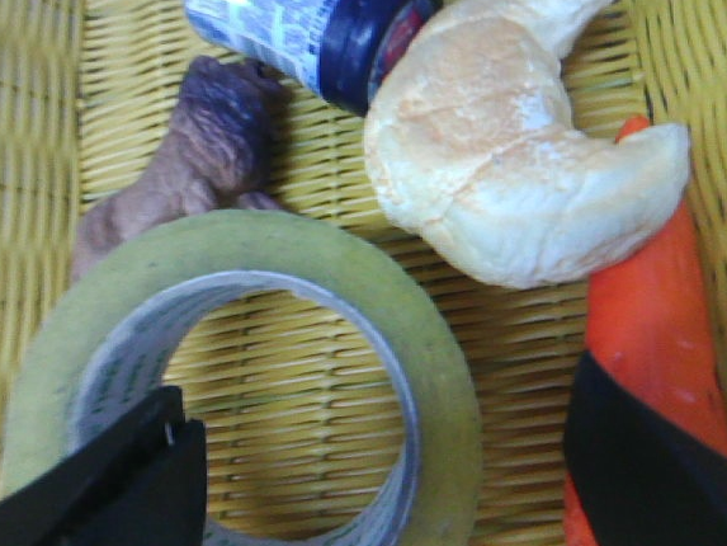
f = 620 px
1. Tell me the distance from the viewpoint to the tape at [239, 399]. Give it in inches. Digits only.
8.6
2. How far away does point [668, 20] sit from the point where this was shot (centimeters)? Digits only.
19.3
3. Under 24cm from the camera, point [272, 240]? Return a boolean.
True
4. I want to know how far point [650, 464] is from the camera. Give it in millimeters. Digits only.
85
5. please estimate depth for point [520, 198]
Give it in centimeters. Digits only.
15.7
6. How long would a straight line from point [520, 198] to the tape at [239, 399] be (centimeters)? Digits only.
12.0
